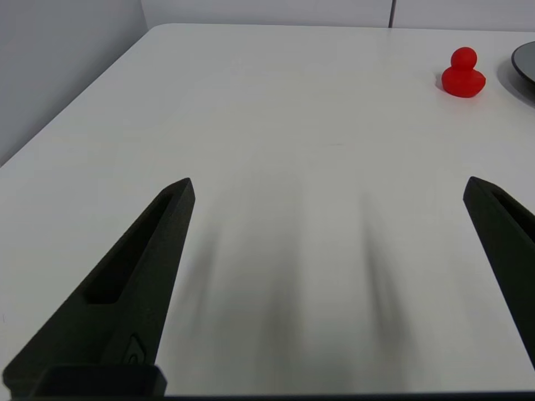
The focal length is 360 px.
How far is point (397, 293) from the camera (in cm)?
20.9
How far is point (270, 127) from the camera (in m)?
0.344
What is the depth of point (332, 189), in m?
0.277
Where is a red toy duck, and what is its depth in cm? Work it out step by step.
Location: (463, 79)
Edges: (451, 66), (485, 83)
Apparent span = √((485 - 451)² + (83 - 66)²) = 38 px
Actual span ≈ 4.1 cm
Depth = focal length · actual span / apparent span = 360 · 4.1 / 38 = 38.8 cm
